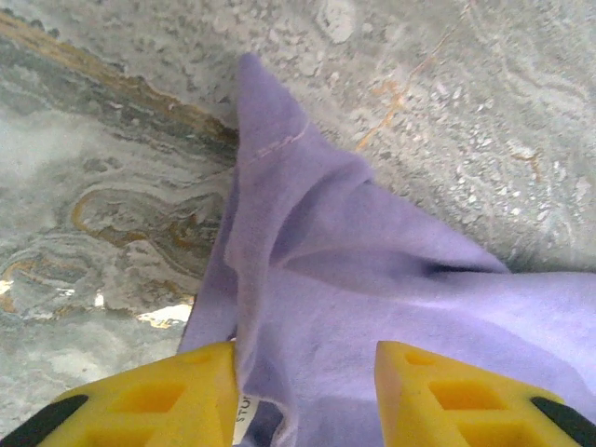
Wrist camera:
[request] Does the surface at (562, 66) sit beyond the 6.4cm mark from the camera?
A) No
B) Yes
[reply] B) Yes
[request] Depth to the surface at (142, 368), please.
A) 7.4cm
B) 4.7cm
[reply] A) 7.4cm
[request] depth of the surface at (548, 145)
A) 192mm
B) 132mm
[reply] B) 132mm
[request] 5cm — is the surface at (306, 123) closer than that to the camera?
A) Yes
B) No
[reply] B) No
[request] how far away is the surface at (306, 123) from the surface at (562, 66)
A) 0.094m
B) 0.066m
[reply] A) 0.094m
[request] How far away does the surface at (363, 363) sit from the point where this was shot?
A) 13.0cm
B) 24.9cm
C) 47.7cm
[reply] A) 13.0cm
